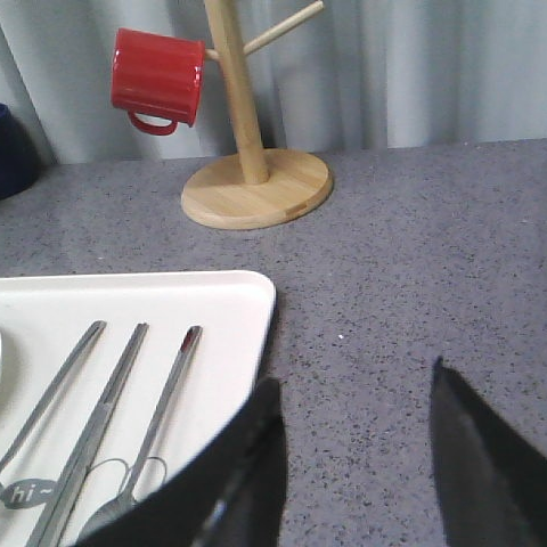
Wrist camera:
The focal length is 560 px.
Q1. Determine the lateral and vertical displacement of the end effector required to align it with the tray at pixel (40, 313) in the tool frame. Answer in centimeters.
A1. left: 23.8 centimeters, then down: 11.7 centimeters

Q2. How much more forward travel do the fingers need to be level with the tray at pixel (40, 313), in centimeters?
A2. 28.8 centimeters

